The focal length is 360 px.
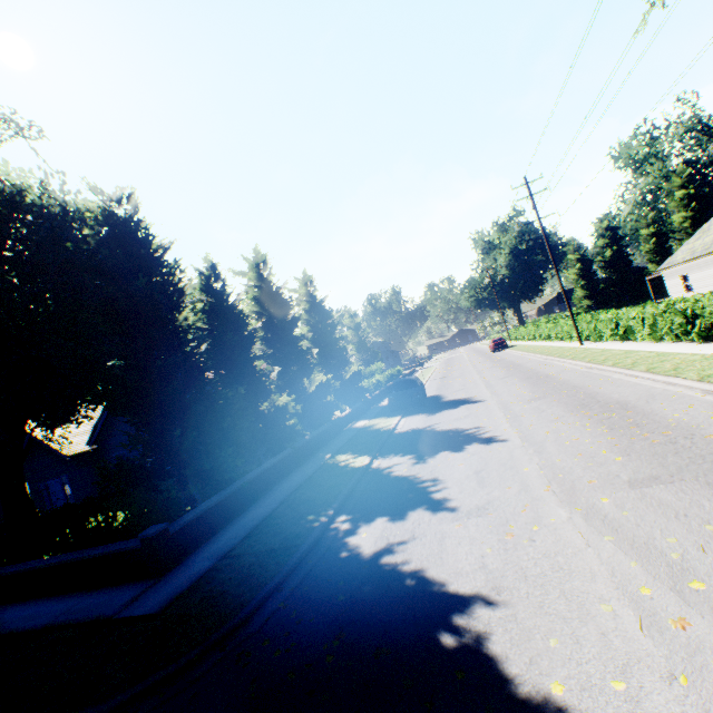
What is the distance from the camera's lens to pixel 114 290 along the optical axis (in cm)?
1012

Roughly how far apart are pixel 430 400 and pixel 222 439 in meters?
13.1

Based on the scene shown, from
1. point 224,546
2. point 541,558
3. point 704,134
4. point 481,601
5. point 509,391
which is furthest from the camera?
point 704,134

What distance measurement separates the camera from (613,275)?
5200 centimetres

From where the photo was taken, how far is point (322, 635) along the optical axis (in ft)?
14.0

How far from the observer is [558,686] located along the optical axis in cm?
285

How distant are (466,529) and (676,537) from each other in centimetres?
258

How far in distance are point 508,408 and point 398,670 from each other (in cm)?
1078

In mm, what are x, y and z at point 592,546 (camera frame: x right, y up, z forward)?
(2881, -2323, 4359)

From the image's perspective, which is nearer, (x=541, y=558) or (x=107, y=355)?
(x=541, y=558)

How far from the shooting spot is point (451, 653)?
347 centimetres

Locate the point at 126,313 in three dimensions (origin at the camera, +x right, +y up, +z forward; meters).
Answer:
(-6.43, 1.20, 9.97)

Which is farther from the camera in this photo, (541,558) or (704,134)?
(704,134)

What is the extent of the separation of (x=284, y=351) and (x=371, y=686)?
53.9 feet

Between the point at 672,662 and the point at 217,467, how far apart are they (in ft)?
31.8

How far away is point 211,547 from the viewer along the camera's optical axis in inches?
318

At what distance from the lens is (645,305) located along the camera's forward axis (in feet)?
57.5

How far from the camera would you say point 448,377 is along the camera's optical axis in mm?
31703

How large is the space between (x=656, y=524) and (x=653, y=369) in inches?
372

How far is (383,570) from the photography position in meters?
5.23

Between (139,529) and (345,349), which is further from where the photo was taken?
(345,349)

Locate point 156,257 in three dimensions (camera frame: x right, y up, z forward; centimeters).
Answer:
(-640, 316, 1141)

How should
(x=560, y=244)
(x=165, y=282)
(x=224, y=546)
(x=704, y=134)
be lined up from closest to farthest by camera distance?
(x=224, y=546), (x=165, y=282), (x=704, y=134), (x=560, y=244)
